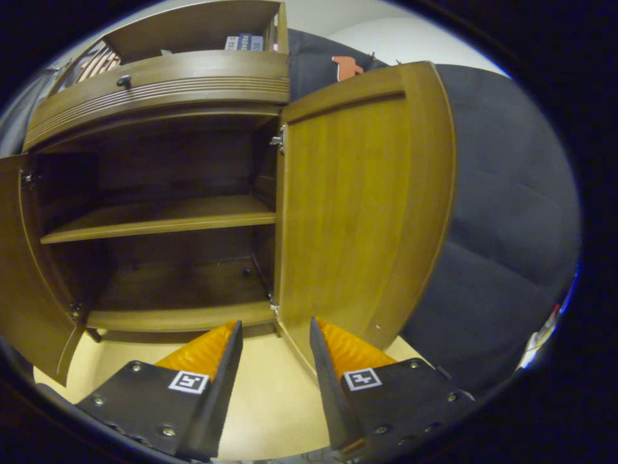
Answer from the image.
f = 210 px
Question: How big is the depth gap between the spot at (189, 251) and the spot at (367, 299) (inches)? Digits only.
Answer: 16.1

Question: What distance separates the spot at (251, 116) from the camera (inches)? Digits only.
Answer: 11.7

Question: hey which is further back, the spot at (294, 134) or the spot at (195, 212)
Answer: spot at (195, 212)

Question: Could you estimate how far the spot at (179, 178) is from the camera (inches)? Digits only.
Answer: 18.2

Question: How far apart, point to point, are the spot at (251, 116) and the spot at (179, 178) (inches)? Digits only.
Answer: 12.1

